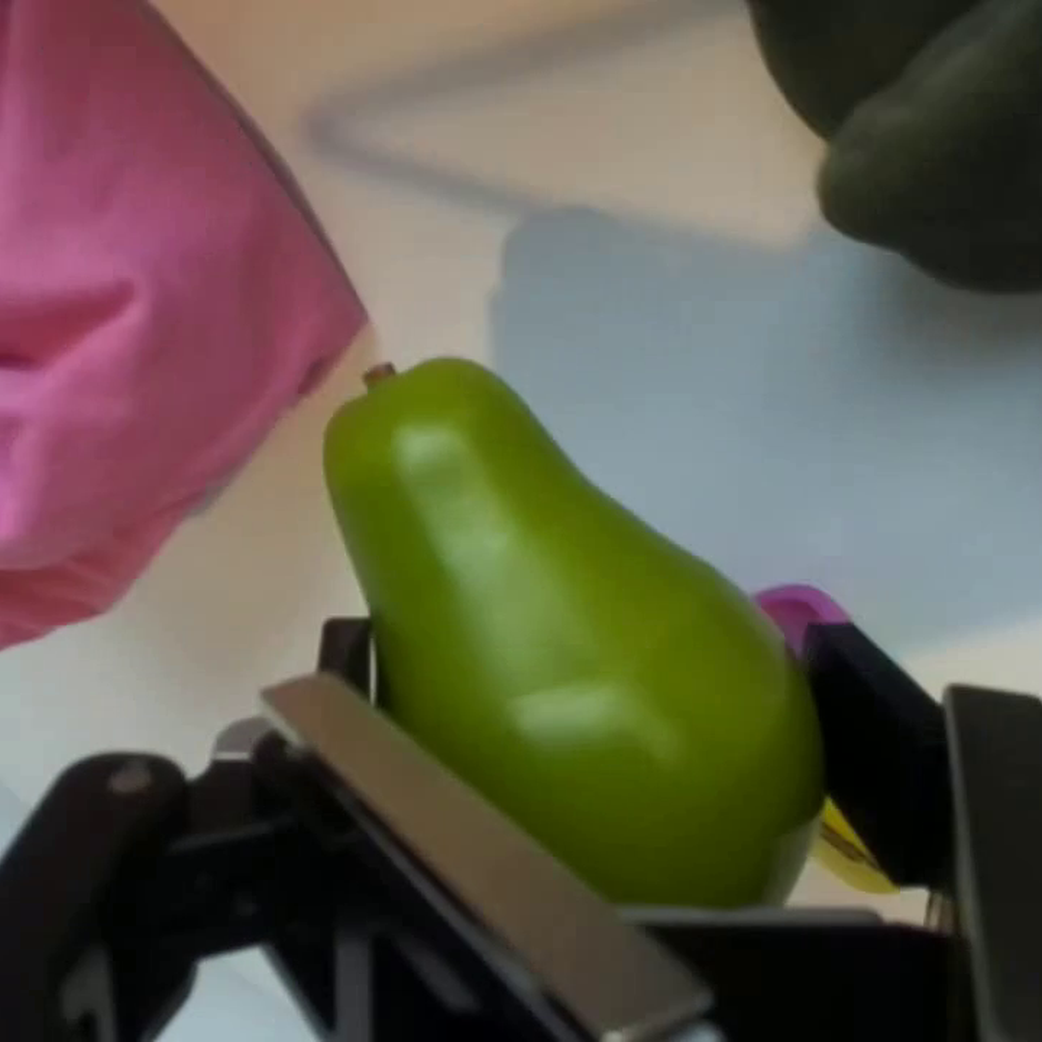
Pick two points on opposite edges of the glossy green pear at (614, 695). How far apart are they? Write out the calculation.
True span: about 8.9 cm
Opposite edges: (324, 441), (802, 860)
Apparent span = sqrt((802 - 324)^2 + (860 - 441)^2) = 636 px
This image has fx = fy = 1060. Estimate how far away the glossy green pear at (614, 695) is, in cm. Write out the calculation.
Distance = focal length * true span / apparent span = 1060 * 8.9 / 636 = 14.8 cm
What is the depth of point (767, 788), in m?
0.135
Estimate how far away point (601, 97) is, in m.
0.211
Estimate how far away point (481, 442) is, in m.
0.151
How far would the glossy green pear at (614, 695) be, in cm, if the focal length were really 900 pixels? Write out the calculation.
Distance = focal length * true span / apparent span = 900 * 8.9 / 636 = 12.6 cm
